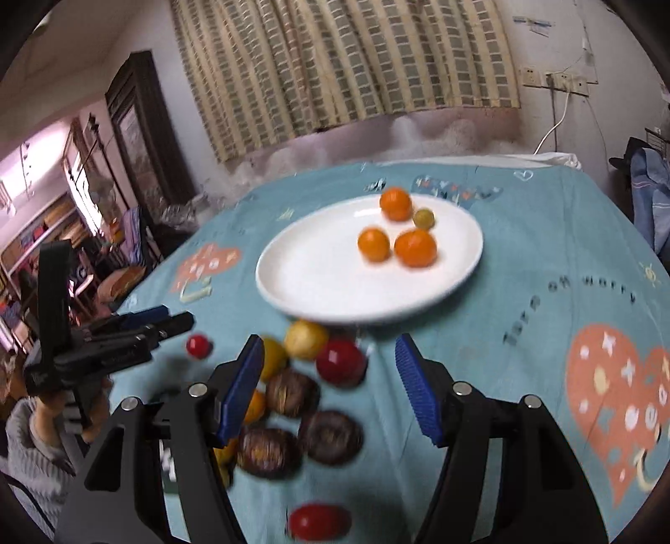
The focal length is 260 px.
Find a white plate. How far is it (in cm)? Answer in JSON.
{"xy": [313, 273], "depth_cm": 31.4}
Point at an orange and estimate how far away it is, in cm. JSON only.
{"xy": [415, 248], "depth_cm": 24.8}
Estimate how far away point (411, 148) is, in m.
0.966
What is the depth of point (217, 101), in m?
1.015
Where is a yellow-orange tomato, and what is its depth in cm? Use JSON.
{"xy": [394, 203], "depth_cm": 33.0}
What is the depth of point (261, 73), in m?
0.835
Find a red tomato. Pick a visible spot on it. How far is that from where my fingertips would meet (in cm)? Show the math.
Where the fingertips would meet: at (333, 344), depth ≈ 12.9 cm
Red tomato: at (340, 361), depth ≈ 17.8 cm
Ahead = object depth - fingertip depth = 17.8 - 12.9 = 4.9 cm
Right of the fingertips ≈ 0.5 cm
Down from the fingertips ≈ 2.7 cm
Distance = sqrt(ahead^2 + right^2 + down^2) = sqrt(4.9^2 + 0.5^2 + 2.7^2) = 5.6 cm
